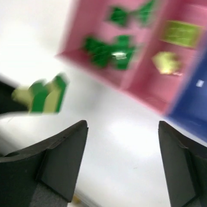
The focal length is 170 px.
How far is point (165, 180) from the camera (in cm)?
31.5
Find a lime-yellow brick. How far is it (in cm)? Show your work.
Position in the image: (181, 33)
Edge pixels: (164, 29), (197, 37)
Span in the image = √((197 − 164)² + (37 − 29)²) = 34 px
Real span ≈ 5.2 cm
Distance from the camera = focal length × real span ÷ span in the image = 170 × 5.2 ÷ 34 = 26.0 cm
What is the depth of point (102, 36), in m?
0.350
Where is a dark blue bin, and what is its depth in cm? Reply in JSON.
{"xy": [202, 99], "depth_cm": 27.0}
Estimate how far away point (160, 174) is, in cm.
31.9
